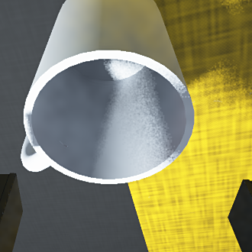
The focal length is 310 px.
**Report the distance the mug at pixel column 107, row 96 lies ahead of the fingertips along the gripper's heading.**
About 4.0 in

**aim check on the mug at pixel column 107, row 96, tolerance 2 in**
Yes

